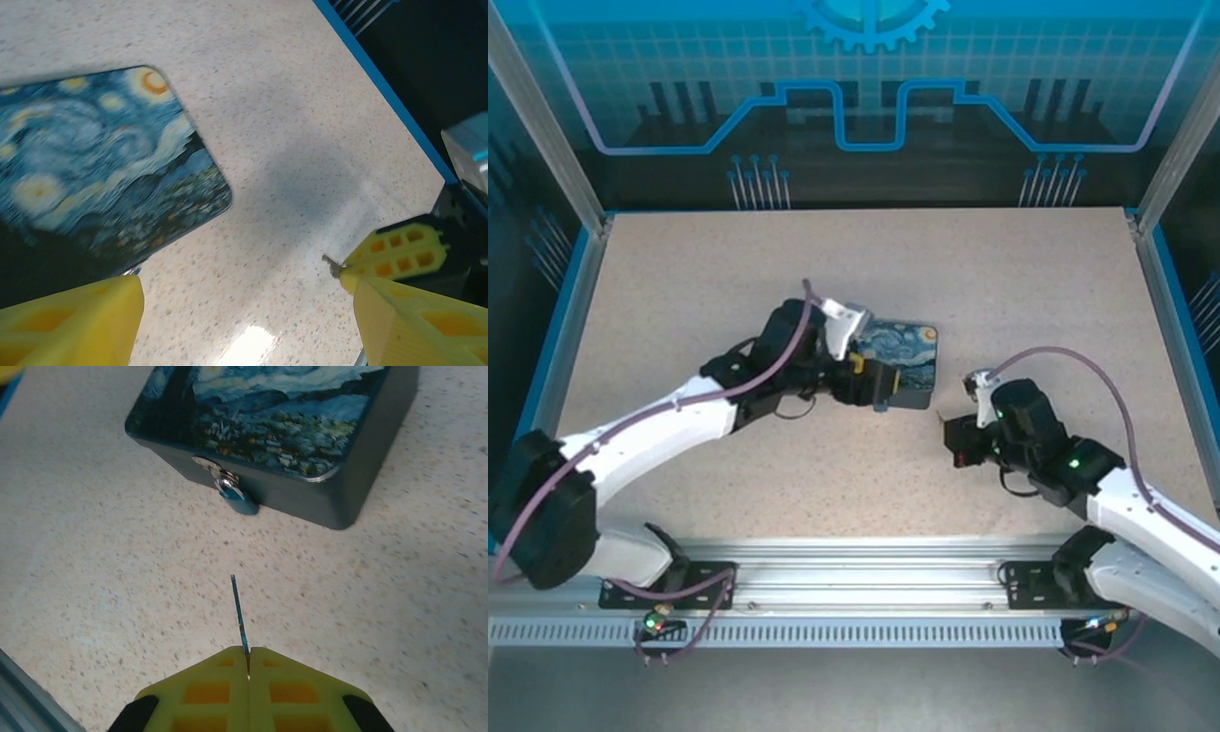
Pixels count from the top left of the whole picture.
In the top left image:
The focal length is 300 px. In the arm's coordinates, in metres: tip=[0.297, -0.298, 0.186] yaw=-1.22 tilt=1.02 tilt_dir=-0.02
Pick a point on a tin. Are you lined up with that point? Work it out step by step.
Tin: pixel (99, 160)
Going straight down, the gripper lands at: (135, 310)
Gap right in the picture: about -0.051 m
Gap up in the picture: about 0.082 m
Picture right, in the arm's axes = (cos(yaw), sin(yaw)) = (cos(-1.22), sin(-1.22)) = (0.344, -0.939)
Picture up, in the arm's axes = (-sin(yaw), cos(yaw)) = (0.939, 0.344)
Move = gap right * picture right + gap up * picture up = -0.051 * (0.344, -0.939) + 0.082 * (0.939, 0.344) = (0.059, 0.076) m
Target = tip + move = (0.297, -0.298) + (0.059, 0.076) = (0.356, -0.222) m
Length of the move = sqrt(0.059^2 + 0.076^2) = 0.096 m
Lined up (within 0.02 m)? 0.096 >= 0.02, so no
